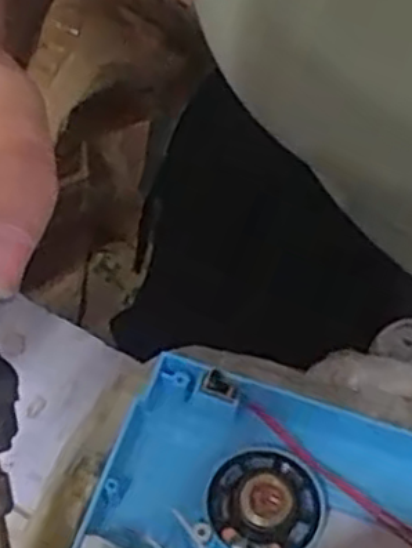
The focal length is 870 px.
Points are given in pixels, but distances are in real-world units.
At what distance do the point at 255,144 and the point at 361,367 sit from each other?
16.8 centimetres

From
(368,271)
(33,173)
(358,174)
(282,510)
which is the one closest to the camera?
(33,173)

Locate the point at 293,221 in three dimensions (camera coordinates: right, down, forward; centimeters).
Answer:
(3.9, -2.4, 39.4)

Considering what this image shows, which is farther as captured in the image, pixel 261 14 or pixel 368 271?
pixel 368 271

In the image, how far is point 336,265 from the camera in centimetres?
38.7

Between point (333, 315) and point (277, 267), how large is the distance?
0.033 meters

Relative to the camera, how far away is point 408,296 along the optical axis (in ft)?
1.233

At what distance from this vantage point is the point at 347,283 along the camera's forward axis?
15.14 inches

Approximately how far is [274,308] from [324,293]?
23 mm

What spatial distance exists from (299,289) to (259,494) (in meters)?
0.180

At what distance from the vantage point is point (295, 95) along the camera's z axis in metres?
0.266

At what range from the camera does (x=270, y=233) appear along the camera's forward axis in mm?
395

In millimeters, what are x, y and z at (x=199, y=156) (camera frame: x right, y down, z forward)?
(-3, -53, 396)

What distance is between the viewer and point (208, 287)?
0.392m

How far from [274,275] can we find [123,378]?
157 millimetres

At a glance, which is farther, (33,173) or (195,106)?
(195,106)

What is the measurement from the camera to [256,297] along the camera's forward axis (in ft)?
1.277

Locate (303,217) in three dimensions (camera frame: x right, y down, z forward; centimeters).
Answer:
(4.3, -2.5, 39.3)

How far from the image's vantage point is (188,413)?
0.234 m

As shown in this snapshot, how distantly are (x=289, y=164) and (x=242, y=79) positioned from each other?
0.390 feet

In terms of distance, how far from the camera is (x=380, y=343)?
0.865 feet

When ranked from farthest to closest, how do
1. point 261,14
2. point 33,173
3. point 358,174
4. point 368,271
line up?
point 368,271 → point 358,174 → point 261,14 → point 33,173

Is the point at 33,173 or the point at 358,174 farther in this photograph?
the point at 358,174
